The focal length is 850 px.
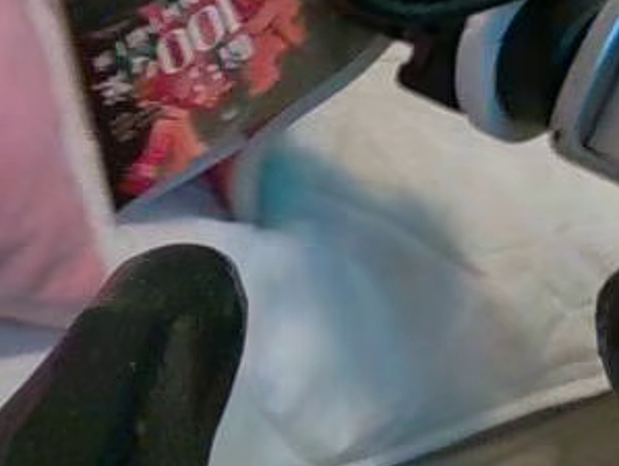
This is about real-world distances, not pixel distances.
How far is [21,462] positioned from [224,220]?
1.124 feet

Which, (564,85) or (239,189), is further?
(239,189)

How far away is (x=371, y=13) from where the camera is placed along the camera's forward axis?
275 millimetres

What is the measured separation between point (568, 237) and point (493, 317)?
0.238 ft

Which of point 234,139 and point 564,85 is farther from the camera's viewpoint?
point 234,139

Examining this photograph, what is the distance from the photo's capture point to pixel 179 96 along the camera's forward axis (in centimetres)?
36.8

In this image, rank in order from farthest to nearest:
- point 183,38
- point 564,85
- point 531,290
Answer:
point 531,290 > point 183,38 > point 564,85

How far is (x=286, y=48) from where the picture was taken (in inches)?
12.96

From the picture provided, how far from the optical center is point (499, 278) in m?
0.436

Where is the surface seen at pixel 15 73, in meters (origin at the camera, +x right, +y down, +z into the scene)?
(-0.103, -0.056, 0.306)

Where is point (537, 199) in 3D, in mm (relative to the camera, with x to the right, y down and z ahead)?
(128, -18, 470)

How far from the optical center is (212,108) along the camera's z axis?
1.166ft

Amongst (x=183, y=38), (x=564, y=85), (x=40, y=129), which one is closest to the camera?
(x=564, y=85)

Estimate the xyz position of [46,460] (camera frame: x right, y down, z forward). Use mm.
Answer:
(-19, 17, 64)

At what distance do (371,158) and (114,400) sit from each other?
39.5 centimetres

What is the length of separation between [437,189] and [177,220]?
14.4 cm

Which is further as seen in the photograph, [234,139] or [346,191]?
[346,191]

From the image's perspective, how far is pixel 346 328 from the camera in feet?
1.309

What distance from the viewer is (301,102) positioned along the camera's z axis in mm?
325

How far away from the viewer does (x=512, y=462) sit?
46.3 centimetres

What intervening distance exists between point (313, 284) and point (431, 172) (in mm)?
104

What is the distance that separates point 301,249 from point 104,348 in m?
0.336

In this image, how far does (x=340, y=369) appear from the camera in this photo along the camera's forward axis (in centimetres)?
39.0
